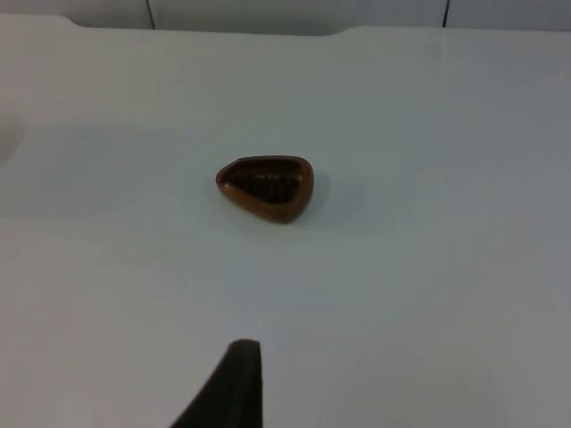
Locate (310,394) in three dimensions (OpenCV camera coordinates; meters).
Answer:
(0.019, 0.122, 0.402)

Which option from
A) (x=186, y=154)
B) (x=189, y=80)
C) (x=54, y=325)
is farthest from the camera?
(x=189, y=80)

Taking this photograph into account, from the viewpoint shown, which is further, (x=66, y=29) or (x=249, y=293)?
(x=66, y=29)

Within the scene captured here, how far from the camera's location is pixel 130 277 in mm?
478

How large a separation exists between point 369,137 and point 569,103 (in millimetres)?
227

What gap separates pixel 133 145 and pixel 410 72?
0.336 metres

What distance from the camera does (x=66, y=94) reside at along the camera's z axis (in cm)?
65.7

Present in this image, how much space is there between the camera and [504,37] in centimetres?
69.7

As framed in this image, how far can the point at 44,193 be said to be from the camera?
550 mm

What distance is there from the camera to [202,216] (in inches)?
20.53

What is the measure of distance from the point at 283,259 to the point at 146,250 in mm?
126

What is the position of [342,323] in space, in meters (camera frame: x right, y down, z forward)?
(0.047, 0.076, 0.439)

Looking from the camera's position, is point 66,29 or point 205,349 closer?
point 205,349

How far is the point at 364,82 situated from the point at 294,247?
26.2cm

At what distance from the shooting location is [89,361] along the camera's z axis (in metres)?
0.428

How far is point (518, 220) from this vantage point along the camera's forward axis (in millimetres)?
499

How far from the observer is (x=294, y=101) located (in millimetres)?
631
